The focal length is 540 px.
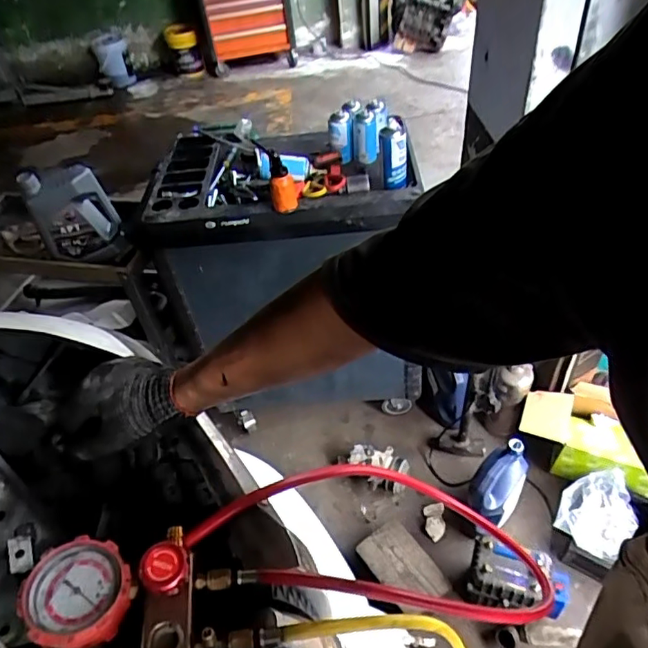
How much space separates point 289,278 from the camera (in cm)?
121.5

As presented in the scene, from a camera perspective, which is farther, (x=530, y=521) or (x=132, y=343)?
(x=530, y=521)

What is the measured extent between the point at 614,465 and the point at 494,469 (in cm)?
29.5

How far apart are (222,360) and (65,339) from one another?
186 millimetres

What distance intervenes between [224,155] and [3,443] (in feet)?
2.272

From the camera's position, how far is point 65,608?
380 millimetres

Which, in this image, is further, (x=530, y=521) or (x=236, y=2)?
(x=530, y=521)

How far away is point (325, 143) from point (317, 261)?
0.799 feet

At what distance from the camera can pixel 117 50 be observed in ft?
3.706

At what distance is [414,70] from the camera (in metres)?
1.506

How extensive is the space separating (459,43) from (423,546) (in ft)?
4.495

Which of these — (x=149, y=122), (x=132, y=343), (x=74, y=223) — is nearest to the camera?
(x=132, y=343)

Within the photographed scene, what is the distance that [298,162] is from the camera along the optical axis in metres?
1.005

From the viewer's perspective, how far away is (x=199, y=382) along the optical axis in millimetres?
479

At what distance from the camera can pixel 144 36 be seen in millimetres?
1051

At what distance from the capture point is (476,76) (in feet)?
3.301

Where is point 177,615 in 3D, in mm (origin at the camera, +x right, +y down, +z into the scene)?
(-102, 203, 378)

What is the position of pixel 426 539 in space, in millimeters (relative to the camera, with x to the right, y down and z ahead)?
(265, 558, 1402)

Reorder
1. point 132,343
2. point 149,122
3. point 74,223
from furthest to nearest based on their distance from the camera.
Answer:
point 149,122
point 74,223
point 132,343

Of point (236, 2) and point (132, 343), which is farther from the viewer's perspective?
point (236, 2)

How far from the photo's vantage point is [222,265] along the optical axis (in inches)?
45.68

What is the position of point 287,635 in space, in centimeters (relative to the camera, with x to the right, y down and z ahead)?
(-2.6, 22.5, 39.2)

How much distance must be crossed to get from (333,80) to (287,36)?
0.858 ft
